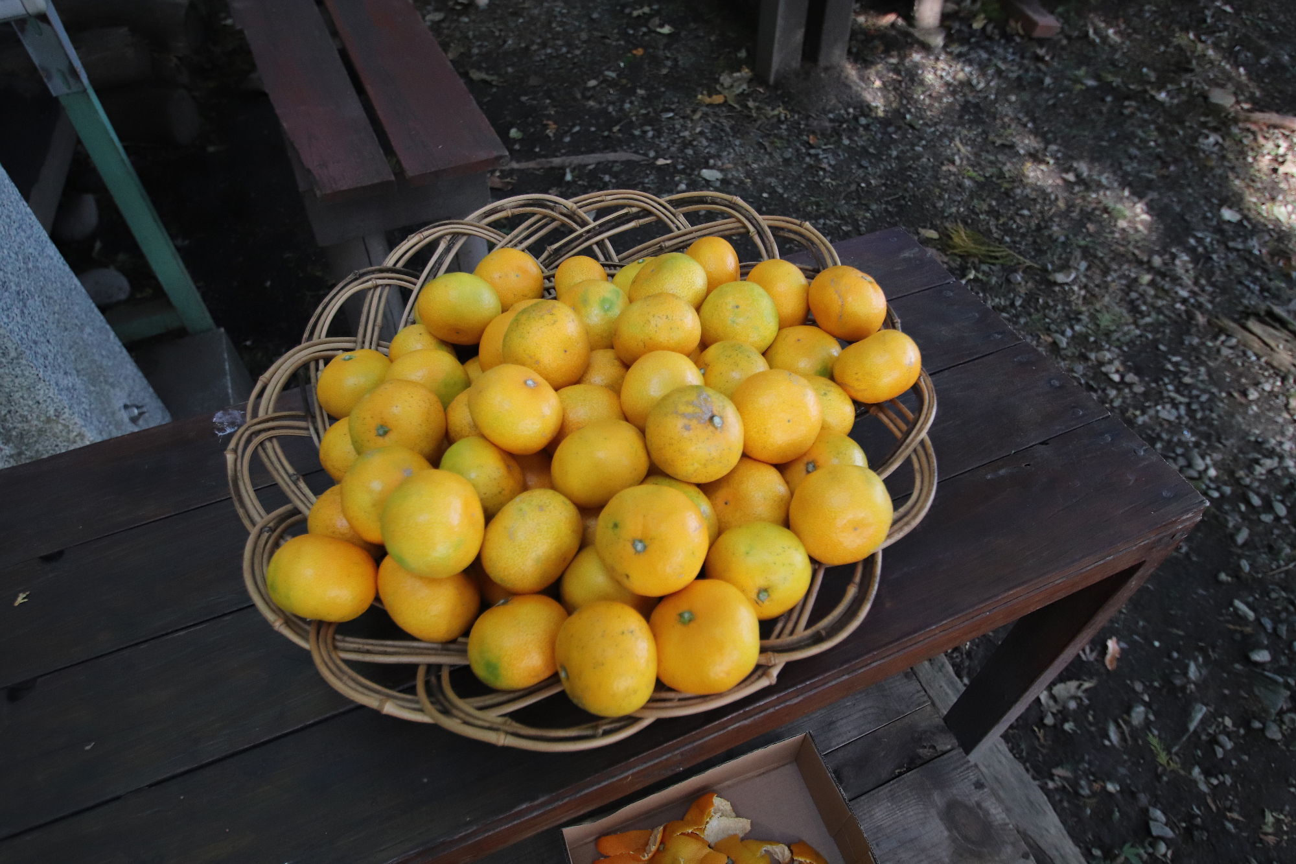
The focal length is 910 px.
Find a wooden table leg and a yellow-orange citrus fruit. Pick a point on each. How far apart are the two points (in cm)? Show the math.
Wooden table leg: pixel (1043, 650), depth ~ 73.7 cm
Yellow-orange citrus fruit: pixel (705, 637), depth ~ 45.5 cm
Offset across the image ~ 30.2 cm
Depth offset = 73.7 - 45.5 = 28.2 cm
Distance = sqrt(offset across the image**2 + depth offset**2) = sqrt(30.2**2 + 28.2**2) = 41.3 cm
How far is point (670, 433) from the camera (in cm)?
50.3
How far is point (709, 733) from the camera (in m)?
0.516
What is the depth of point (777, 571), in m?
0.488
